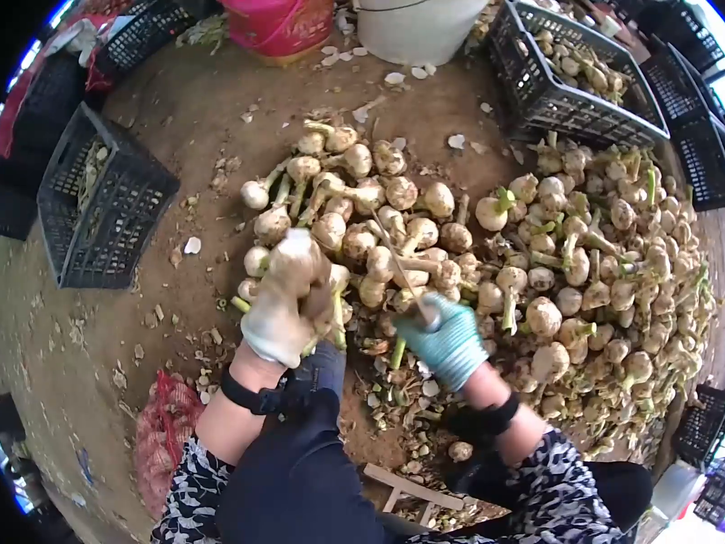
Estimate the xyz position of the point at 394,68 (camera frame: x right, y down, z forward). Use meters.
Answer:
(0.063, -0.488, 0.533)

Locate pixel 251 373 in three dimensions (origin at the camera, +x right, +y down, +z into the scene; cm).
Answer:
(-10.8, 9.6, 24.1)

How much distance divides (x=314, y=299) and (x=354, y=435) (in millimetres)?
388

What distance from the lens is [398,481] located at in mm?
486

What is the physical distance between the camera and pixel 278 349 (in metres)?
0.235

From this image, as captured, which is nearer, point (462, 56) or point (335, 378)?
point (335, 378)

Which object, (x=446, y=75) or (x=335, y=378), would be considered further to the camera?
(x=446, y=75)

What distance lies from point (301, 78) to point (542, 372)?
0.770 m

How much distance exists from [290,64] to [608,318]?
0.890 metres

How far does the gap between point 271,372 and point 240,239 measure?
35.0 centimetres

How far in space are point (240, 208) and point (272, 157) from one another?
0.124 meters

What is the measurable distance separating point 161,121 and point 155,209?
0.871 ft

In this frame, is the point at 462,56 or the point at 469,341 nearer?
the point at 469,341

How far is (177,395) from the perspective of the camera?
1.376ft

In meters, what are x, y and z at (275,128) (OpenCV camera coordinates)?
(-0.191, -0.307, 0.524)

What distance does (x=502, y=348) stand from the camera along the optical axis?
1.516 ft

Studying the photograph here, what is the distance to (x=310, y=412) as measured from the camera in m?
0.303

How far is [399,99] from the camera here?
52.2cm

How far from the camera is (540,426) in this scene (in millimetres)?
231

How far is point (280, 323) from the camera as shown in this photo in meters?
0.229

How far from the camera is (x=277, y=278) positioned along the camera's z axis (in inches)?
8.05
